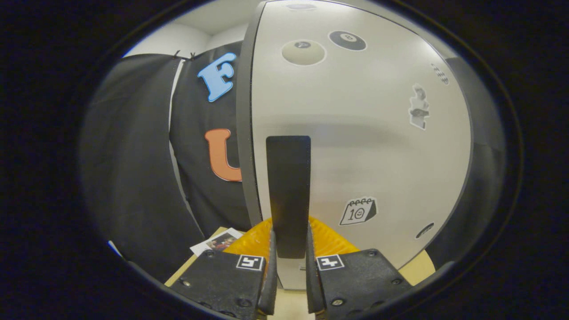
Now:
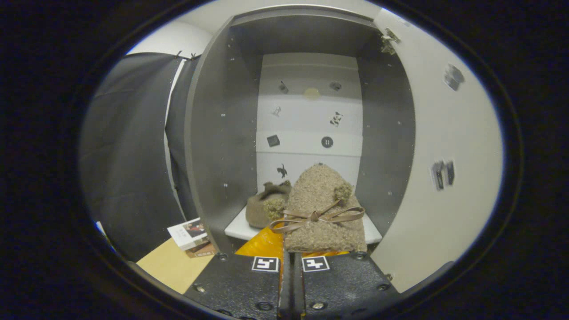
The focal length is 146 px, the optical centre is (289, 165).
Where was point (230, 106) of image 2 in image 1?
hidden
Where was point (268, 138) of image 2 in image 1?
hidden
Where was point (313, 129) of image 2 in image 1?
hidden
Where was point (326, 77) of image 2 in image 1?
hidden
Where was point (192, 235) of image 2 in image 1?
hidden
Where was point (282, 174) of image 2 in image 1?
hidden
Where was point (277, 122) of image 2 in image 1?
hidden
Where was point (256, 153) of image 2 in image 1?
hidden
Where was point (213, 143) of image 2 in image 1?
hidden
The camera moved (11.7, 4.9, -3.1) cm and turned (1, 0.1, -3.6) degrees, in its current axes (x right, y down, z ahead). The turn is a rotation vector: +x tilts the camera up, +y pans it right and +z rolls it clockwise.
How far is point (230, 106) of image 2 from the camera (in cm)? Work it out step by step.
Match in image 1: hidden, so can't triangulate
Depth by eye ~ 29.6 cm
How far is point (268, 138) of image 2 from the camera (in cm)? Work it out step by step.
Match in image 1: hidden, so can't triangulate
Depth by eye ~ 47.0 cm
